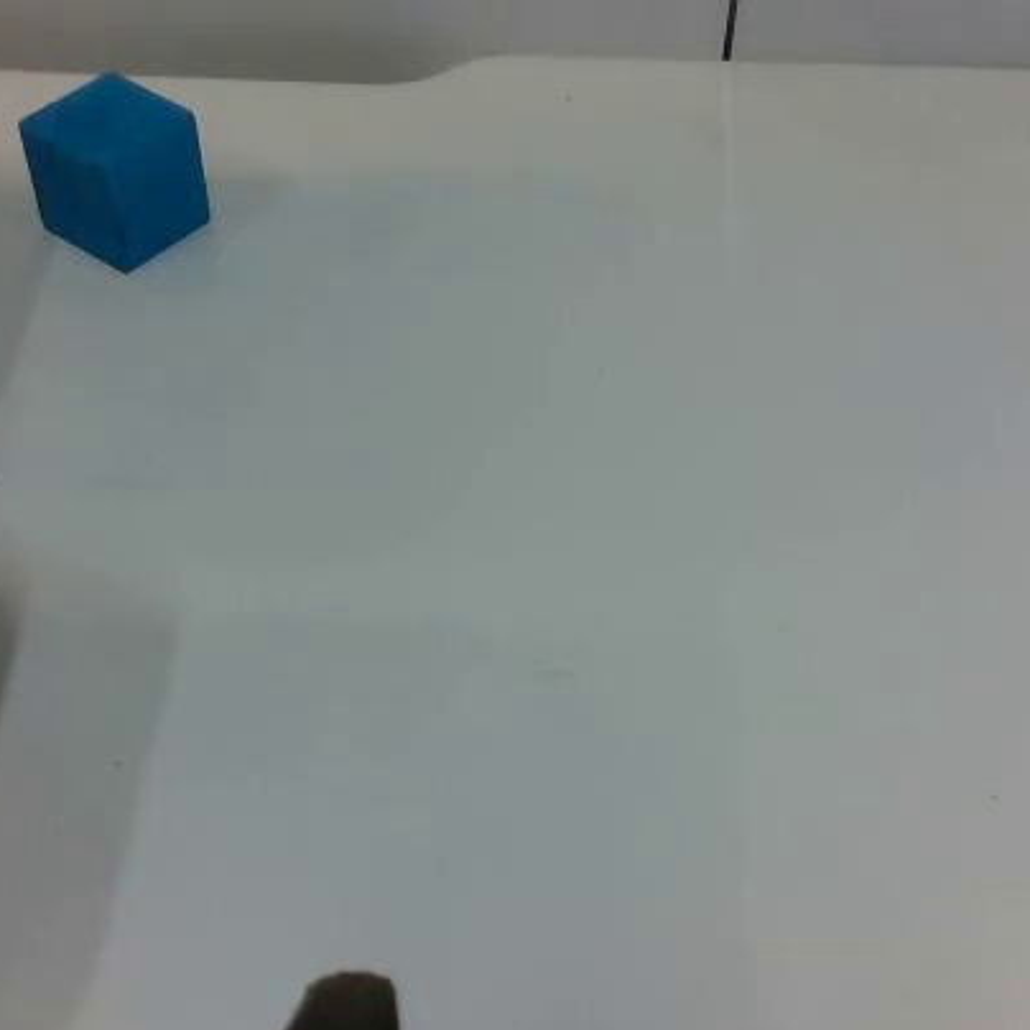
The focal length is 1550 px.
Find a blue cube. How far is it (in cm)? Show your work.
Pixel: (113, 169)
Edges: (41, 214), (197, 128)
Span in pixels = sqrt((197 - 41)^2 + (214 - 128)^2) = 178 px
Actual span: about 7.3 cm
Distance = focal length * actual span / span in pixels = 1550 * 7.3 / 178 = 63.6 cm
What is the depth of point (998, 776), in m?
0.469
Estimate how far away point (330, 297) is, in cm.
61.9
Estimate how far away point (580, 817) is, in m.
0.459
